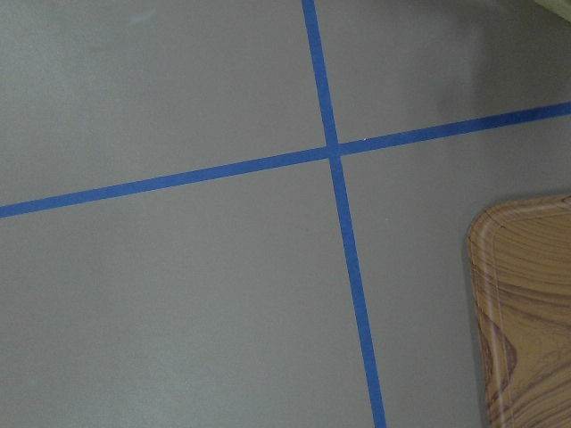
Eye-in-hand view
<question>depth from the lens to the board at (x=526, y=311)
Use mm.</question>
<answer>324 millimetres.</answer>
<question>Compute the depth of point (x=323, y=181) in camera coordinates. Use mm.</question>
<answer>349 millimetres.</answer>
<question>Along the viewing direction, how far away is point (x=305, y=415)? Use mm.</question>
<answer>357 millimetres.</answer>
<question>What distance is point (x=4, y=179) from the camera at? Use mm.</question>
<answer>374 millimetres.</answer>
